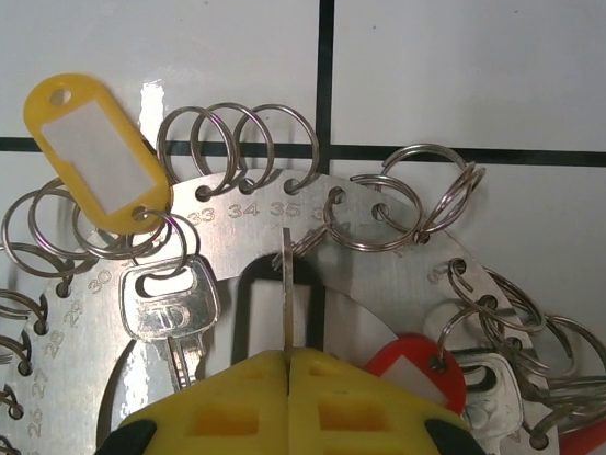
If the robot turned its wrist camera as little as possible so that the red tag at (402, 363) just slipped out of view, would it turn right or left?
Left.
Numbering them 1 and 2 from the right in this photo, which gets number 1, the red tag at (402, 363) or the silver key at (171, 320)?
The red tag.
